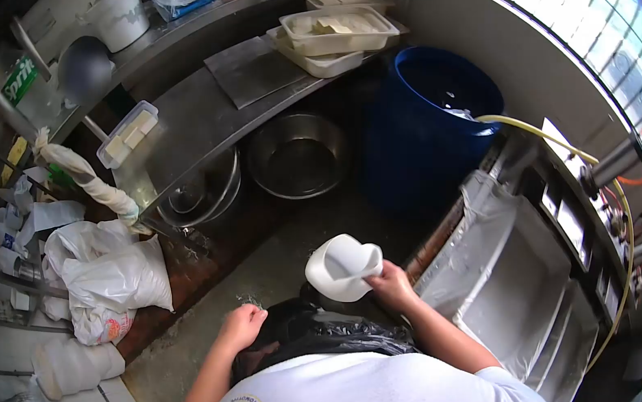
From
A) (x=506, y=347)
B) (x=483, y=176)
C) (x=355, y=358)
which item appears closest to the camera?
(x=355, y=358)

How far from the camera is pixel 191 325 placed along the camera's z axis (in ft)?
4.216

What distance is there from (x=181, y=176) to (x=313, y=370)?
78.2 centimetres

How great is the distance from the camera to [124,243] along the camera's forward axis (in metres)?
1.084

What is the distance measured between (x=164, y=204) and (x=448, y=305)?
4.057ft

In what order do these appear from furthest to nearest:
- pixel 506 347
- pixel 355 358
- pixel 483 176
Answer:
pixel 483 176 > pixel 506 347 > pixel 355 358

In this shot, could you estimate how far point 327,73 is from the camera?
0.876 m

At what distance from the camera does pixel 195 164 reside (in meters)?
0.794

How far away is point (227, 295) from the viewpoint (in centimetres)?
135.5

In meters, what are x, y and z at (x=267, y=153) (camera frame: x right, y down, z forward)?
(-0.330, -0.296, 1.507)

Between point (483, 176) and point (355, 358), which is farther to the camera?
point (483, 176)

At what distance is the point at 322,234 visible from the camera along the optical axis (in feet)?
4.843

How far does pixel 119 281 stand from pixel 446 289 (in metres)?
1.467

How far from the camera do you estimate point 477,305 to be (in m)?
0.581

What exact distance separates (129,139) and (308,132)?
99.8 centimetres

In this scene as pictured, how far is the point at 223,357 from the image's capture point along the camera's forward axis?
388mm

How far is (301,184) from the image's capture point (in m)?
1.627

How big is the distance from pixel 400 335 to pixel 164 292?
128.7 centimetres

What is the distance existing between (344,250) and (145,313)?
53.19 inches

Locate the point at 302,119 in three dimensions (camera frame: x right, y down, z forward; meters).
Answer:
(-0.111, -0.477, 1.418)

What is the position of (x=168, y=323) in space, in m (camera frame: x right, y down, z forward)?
(-1.009, 0.775, 1.273)

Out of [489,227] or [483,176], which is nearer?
[489,227]
